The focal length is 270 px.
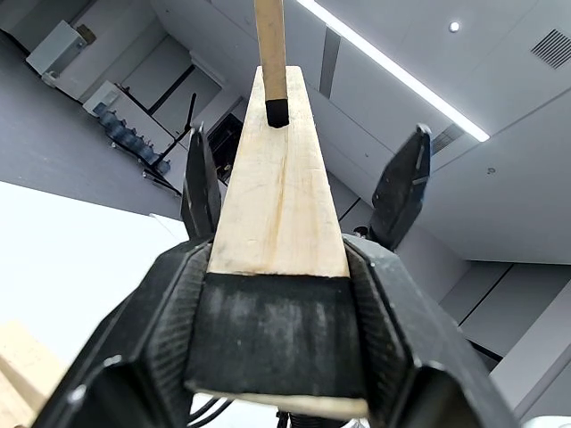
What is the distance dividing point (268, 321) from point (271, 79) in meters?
0.103

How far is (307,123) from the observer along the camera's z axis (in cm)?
13.2

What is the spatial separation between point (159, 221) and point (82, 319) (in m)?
0.616

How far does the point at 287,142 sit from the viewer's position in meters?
0.123

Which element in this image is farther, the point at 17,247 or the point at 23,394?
the point at 17,247

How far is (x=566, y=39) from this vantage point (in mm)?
1370

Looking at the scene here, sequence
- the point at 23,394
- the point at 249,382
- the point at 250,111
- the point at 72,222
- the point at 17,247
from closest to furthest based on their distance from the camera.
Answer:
the point at 249,382
the point at 250,111
the point at 23,394
the point at 17,247
the point at 72,222

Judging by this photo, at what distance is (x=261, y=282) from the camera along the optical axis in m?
0.075

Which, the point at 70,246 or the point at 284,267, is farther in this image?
the point at 70,246

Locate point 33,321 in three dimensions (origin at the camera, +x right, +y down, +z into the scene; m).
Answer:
(-0.284, 0.106, 0.304)

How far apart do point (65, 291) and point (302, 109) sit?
1.374 feet

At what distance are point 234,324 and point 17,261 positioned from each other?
441mm

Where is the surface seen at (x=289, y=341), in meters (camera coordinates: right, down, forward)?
(0.001, 0.028, 0.066)

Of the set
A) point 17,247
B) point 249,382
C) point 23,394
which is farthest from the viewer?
point 17,247

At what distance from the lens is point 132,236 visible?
679 millimetres

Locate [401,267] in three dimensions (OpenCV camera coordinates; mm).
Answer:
(29, 10, 66)

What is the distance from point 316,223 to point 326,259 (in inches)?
0.63

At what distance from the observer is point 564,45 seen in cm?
140.1

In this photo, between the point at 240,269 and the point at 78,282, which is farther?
the point at 78,282

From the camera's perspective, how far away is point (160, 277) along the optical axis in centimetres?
6.4

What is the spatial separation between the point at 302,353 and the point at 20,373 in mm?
298

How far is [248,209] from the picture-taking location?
0.096 meters

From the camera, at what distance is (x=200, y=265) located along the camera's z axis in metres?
0.075
